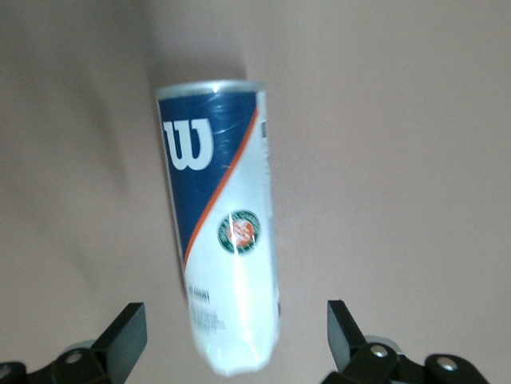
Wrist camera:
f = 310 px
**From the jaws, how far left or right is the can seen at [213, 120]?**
13mm left

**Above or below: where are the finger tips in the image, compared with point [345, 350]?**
above

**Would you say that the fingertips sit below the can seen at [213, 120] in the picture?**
yes

